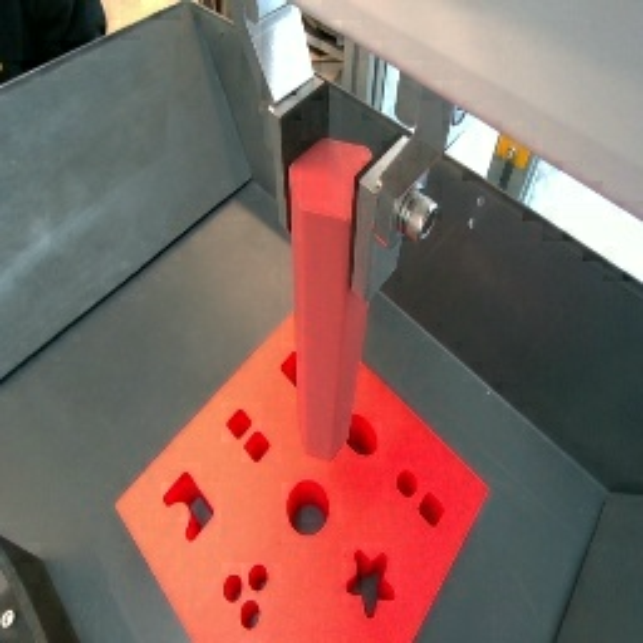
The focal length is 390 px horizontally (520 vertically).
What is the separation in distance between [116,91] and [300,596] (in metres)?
0.487

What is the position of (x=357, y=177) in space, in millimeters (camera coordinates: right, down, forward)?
(14, -34, 121)

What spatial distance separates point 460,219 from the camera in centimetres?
36.6

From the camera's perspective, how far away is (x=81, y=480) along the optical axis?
39.0cm

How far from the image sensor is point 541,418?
1.345ft

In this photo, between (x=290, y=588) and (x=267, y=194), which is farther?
(x=267, y=194)

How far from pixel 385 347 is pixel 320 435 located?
27.1 cm

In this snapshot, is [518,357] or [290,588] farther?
[518,357]

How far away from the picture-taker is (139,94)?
506 mm

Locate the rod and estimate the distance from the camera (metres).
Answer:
(327, 327), 0.156 metres

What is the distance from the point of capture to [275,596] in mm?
299

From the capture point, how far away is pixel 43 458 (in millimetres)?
399

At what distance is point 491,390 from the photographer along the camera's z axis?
0.439m

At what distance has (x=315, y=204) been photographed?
124 mm

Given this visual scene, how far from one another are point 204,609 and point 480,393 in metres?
0.323

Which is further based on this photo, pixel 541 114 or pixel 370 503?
pixel 370 503

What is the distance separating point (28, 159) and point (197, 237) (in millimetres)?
201

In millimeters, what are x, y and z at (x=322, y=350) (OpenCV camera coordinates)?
(4, 9, 166)
